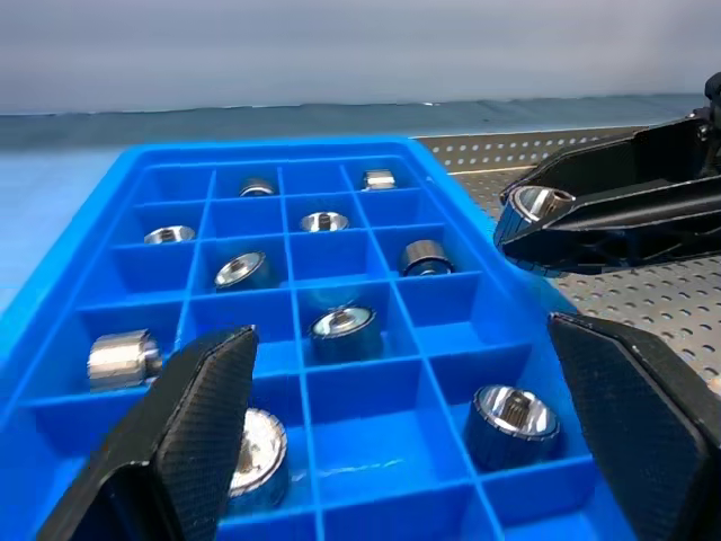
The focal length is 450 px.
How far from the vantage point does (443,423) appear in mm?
167

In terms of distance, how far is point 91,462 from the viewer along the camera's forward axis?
6.0 cm

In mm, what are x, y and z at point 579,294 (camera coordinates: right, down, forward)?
(150, 13, 304)

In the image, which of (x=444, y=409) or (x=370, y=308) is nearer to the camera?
(x=444, y=409)

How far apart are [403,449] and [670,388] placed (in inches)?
5.49

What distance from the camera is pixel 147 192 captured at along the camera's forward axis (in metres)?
0.324

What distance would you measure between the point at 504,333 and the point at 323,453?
10.3cm

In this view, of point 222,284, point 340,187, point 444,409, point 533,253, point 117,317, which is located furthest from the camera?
point 340,187

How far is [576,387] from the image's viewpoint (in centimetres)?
9.4

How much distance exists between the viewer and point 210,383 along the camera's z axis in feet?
0.252

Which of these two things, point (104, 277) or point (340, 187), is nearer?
point (104, 277)

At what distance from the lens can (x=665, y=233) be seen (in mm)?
119

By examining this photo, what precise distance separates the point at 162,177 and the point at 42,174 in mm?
170

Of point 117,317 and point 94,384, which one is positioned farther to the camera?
point 117,317

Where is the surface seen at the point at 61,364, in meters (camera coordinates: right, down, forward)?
(-0.128, 0.038, 0.186)

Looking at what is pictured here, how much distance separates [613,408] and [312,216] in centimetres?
25.1

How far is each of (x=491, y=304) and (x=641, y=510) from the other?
0.529ft

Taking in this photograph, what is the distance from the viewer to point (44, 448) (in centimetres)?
16.6

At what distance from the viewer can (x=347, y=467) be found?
182 mm

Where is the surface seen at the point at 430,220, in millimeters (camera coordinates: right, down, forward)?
(48, -39, 310)

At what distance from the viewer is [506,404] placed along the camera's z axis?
0.182 m

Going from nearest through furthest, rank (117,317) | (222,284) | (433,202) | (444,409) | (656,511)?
1. (656,511)
2. (444,409)
3. (117,317)
4. (222,284)
5. (433,202)
